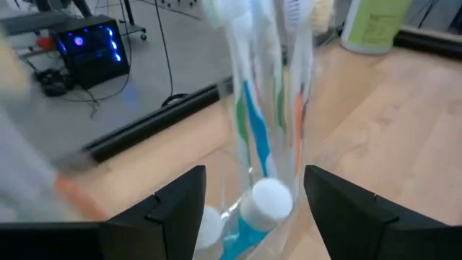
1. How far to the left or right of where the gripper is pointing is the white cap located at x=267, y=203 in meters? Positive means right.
0.007
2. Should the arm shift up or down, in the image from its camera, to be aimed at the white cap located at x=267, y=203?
down
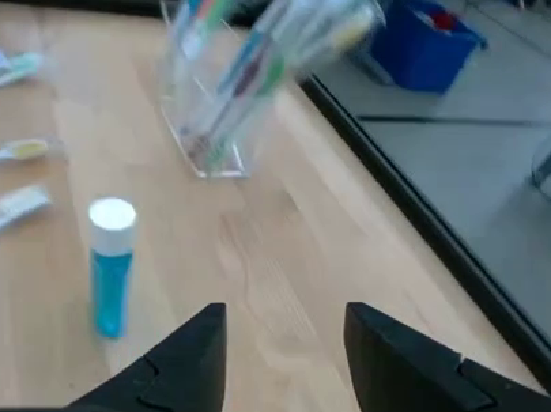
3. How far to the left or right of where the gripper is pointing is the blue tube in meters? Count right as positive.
-0.079
